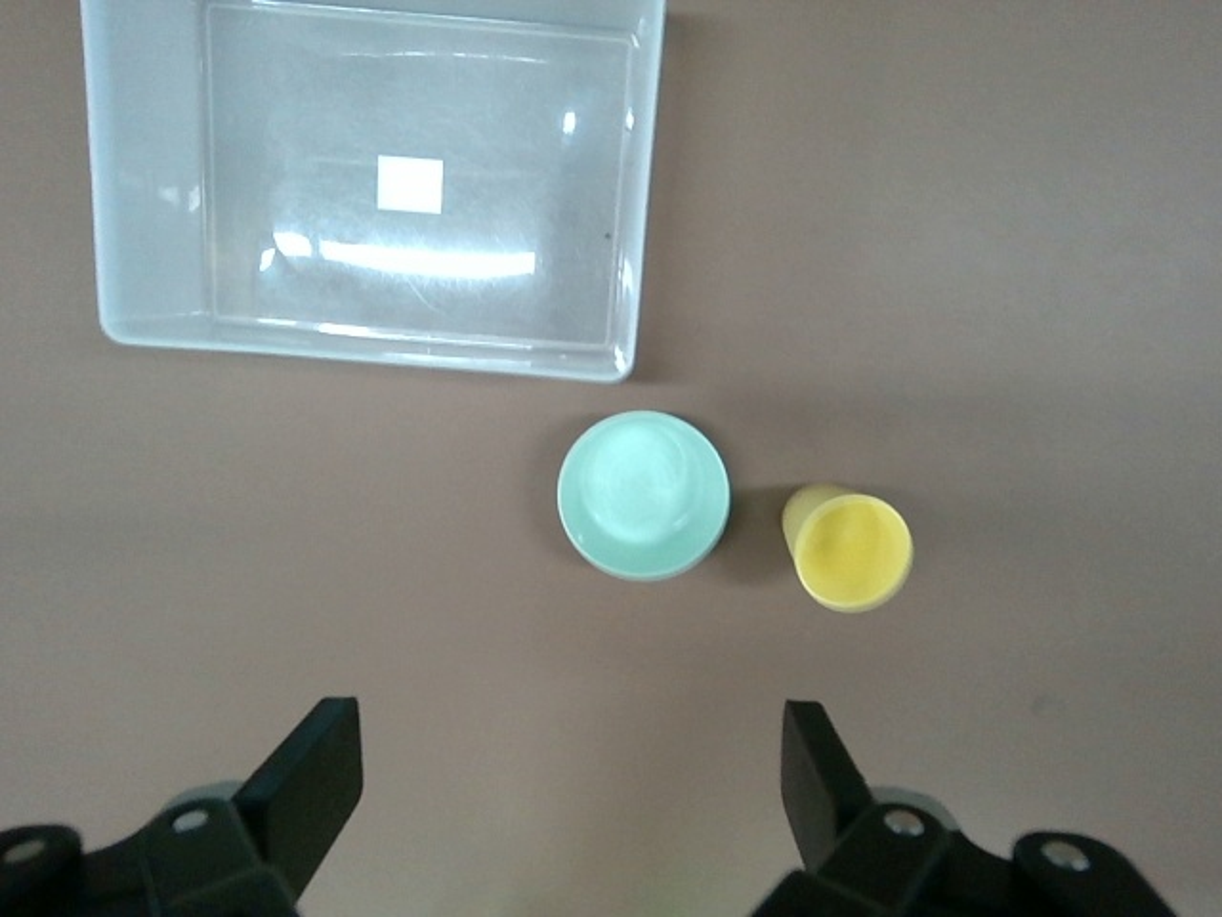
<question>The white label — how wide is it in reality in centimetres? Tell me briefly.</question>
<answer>A gripper closing on the white label needs an opening of about 4.4 cm.</answer>
